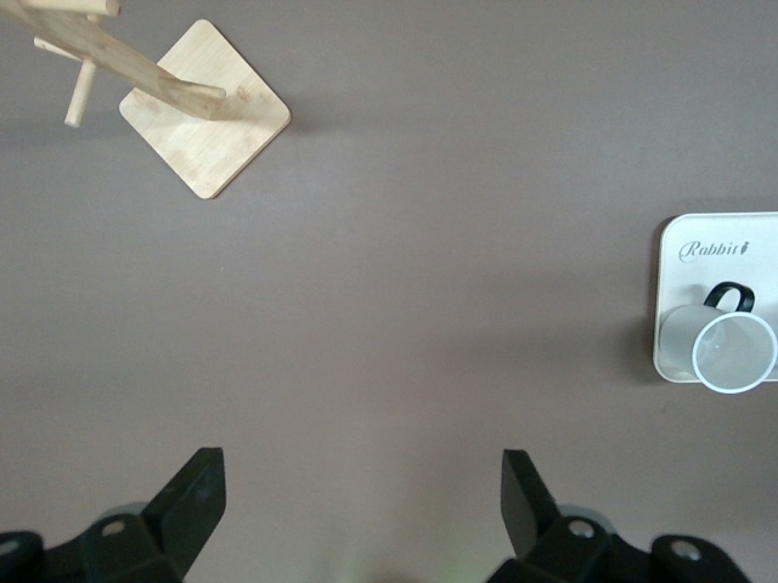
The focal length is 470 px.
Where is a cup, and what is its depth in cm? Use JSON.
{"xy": [727, 349], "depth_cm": 60.1}
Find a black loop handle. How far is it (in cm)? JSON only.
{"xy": [747, 294], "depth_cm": 56.1}
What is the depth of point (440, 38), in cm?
57.1
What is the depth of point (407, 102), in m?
0.584
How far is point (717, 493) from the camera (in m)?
0.648
